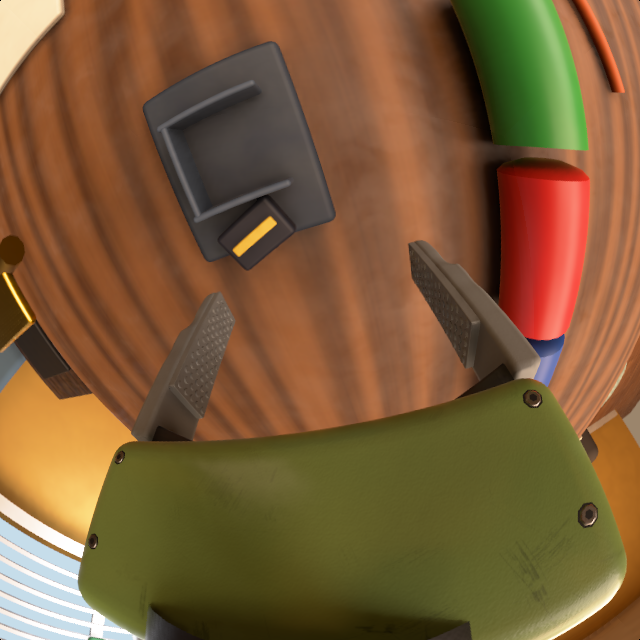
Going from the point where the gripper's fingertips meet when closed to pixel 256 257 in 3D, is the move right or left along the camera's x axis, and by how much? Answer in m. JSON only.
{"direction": "left", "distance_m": 0.034}

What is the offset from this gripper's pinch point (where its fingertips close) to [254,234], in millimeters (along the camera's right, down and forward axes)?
(-33, -27, -4)

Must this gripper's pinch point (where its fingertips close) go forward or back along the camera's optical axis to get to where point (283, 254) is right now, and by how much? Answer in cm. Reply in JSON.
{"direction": "forward", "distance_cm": 3.7}

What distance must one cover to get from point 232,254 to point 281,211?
38mm

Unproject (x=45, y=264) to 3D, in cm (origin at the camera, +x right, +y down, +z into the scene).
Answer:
(-27.5, -5.6, 16.9)

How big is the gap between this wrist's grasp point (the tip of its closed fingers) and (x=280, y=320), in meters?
0.075

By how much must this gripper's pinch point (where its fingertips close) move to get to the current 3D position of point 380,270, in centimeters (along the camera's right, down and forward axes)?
(4.6, -1.6, 4.5)

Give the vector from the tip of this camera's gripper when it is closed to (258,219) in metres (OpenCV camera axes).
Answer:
(-0.031, -0.035, -0.006)

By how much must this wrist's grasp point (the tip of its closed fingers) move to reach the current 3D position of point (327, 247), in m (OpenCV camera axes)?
(0.008, -0.029, 0.035)

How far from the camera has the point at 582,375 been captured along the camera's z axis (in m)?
0.281

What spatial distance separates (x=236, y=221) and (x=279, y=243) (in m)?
0.028

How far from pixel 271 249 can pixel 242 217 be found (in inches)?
0.98

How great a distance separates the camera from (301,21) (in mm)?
92

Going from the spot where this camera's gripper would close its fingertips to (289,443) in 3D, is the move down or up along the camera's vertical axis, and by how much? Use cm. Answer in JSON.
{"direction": "down", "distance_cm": 4.3}

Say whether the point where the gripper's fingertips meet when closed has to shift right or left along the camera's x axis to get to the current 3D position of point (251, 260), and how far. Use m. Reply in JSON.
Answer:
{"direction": "left", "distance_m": 0.037}

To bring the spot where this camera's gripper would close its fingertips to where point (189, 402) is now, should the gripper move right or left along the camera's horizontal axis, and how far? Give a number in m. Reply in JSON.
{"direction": "left", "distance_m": 0.049}

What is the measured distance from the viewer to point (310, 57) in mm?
108

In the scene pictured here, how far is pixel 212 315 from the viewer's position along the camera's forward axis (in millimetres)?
132

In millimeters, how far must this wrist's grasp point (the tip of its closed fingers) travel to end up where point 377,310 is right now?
80

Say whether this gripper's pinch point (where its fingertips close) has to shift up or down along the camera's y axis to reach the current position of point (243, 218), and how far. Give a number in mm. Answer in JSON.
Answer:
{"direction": "up", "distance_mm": 36}
